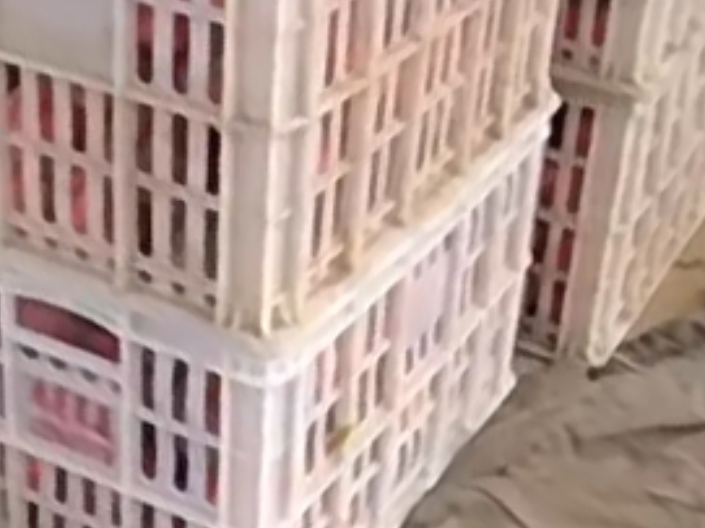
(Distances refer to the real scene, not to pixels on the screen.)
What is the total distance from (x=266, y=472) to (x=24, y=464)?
0.209 m

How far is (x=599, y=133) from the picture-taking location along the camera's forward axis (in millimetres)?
1391

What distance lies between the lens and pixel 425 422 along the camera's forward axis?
4.268ft

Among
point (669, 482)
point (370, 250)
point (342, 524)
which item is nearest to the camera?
point (370, 250)

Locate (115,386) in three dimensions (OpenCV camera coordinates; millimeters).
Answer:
(-163, 84, 1072)

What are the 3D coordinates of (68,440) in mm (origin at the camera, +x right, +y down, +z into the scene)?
(-204, 127, 1120)

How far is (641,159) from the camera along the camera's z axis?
1448 mm

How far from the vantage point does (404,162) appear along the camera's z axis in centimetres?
109.7

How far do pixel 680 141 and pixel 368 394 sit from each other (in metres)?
0.543

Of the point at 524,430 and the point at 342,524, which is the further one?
the point at 524,430

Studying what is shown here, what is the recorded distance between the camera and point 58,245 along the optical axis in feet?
3.411

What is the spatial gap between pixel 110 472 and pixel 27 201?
208 mm

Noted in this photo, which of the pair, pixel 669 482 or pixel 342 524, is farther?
pixel 669 482

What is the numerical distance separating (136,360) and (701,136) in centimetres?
77.2

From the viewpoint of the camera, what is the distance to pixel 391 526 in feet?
4.235

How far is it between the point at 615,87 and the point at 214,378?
20.45 inches

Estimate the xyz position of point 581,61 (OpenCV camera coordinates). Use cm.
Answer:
(20.0, -17.7, 135.8)

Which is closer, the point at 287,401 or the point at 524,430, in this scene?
the point at 287,401

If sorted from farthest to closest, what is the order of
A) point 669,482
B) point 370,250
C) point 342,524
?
1. point 669,482
2. point 342,524
3. point 370,250

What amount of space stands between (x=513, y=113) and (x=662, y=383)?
34.0 cm

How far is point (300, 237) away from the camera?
987mm

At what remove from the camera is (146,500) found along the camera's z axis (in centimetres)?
110.5

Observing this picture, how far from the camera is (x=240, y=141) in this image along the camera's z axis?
0.929 meters
